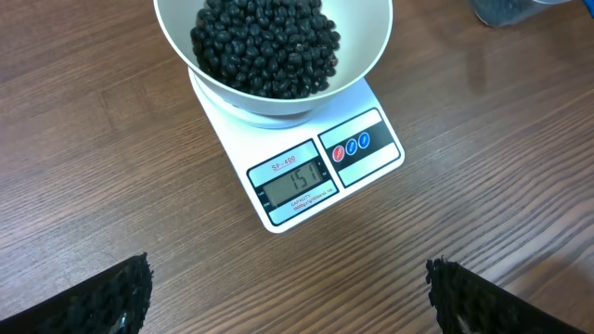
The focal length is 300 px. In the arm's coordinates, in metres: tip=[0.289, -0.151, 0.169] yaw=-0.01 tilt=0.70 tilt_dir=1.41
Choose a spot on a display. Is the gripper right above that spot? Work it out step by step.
Display: pixel (300, 180)
Going straight down, the gripper lands at: (271, 252)
Error right in the image ≈ 0.023 m
Error up in the image ≈ 0.062 m
Image right, in the arm's axes = (cos(yaw), sin(yaw)) = (cos(-0.01), sin(-0.01)) = (1.000, -0.010)
Image up, in the arm's axes = (-sin(yaw), cos(yaw)) = (0.010, 1.000)
Move = error right × image right + error up × image up = 0.023 × (1.000, -0.010) + 0.062 × (0.010, 1.000) = (0.024, 0.062) m
Goal = tip + move = (0.289, -0.151) + (0.024, 0.062) = (0.313, -0.089) m
Length of the move = √(0.024² + 0.062²) = 0.066 m
Lined up (within 0.02 m)? 0.066 ≥ 0.02, so no
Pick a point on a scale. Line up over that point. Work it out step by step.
Scale: pixel (308, 156)
Going straight down, the gripper lands at: (271, 252)
Error right in the image ≈ 0.030 m
Error up in the image ≈ 0.084 m
Image right, in the arm's axes = (cos(yaw), sin(yaw)) = (cos(-0.01), sin(-0.01)) = (1.000, -0.010)
Image up, in the arm's axes = (-sin(yaw), cos(yaw)) = (0.010, 1.000)
Move = error right × image right + error up × image up = 0.030 × (1.000, -0.010) + 0.084 × (0.010, 1.000) = (0.031, 0.084) m
Goal = tip + move = (0.289, -0.151) + (0.031, 0.084) = (0.320, -0.067) m
Length of the move = √(0.031² + 0.084²) = 0.090 m
Lined up before moving (within 0.02 m)? 0.090 ≥ 0.02, so no
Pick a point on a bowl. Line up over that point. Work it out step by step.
Bowl: pixel (362, 18)
Going straight down, the gripper lands at: (271, 252)
Error right in the image ≈ 0.067 m
Error up in the image ≈ 0.192 m
Image right, in the arm's axes = (cos(yaw), sin(yaw)) = (cos(-0.01), sin(-0.01)) = (1.000, -0.010)
Image up, in the arm's axes = (-sin(yaw), cos(yaw)) = (0.010, 1.000)
Move = error right × image right + error up × image up = 0.067 × (1.000, -0.010) + 0.192 × (0.010, 1.000) = (0.069, 0.191) m
Goal = tip + move = (0.289, -0.151) + (0.069, 0.191) = (0.358, 0.040) m
Length of the move = √(0.069² + 0.191²) = 0.203 m
Lined up before moving (within 0.02 m)? 0.203 ≥ 0.02, so no
